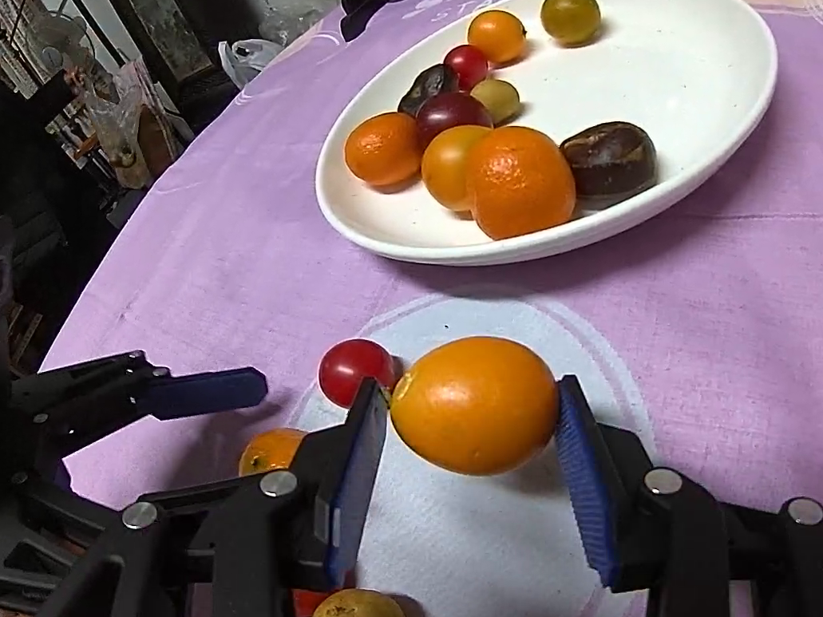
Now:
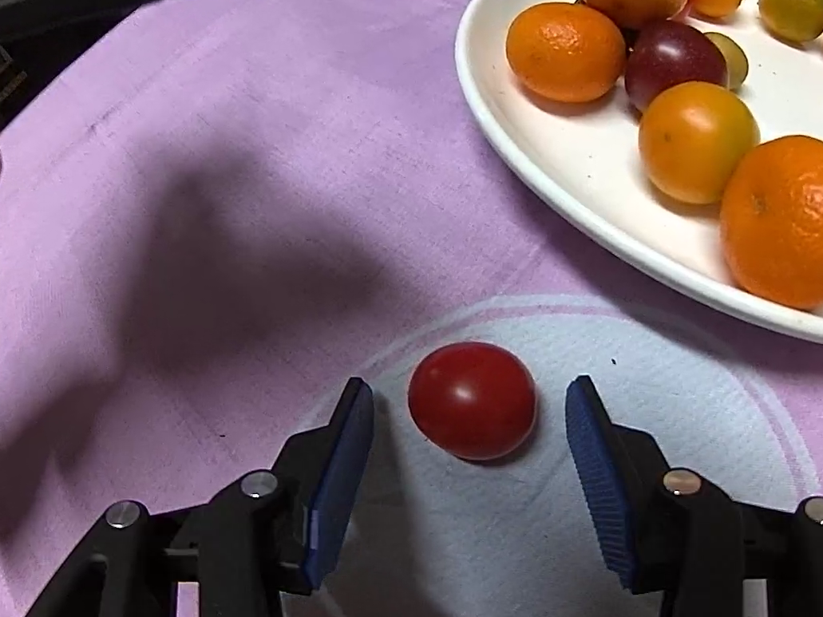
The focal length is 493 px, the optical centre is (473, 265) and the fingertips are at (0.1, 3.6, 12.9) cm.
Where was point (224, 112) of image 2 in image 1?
[206, 276]
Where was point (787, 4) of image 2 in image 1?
[560, 17]
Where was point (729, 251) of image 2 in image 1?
[483, 224]
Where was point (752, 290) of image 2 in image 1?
[500, 242]
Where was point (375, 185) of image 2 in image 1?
[301, 284]
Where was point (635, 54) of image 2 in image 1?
[420, 130]
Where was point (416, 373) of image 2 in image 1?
[320, 370]
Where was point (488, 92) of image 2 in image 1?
[335, 201]
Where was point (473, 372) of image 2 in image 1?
[347, 355]
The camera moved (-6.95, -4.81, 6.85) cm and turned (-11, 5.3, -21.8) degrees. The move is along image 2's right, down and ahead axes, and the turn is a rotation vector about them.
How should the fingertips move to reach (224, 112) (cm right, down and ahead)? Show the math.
In image 1: (206, 276)
Lens distortion: too large to triangulate
Depth ≈ 20.9 cm
Right of the camera ≈ -12.1 cm
Down from the camera ≈ -7.4 cm
Offset = (right, down, depth) − fingertips = (-12.1, -7.4, 20.9) − (0.1, 3.6, 12.9) = (-12.2, -11.0, 8.0) cm
Between the fingers? no
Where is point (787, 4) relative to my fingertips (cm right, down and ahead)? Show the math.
In image 1: (560, 17)
Lens distortion: too large to triangulate
Depth ≈ 18.8 cm
Right of the camera ≈ 16.1 cm
Down from the camera ≈ -13.4 cm
Offset = (right, down, depth) − fingertips = (16.1, -13.4, 18.8) − (0.1, 3.6, 12.9) = (16.0, -17.0, 5.9) cm
Between the fingers? no
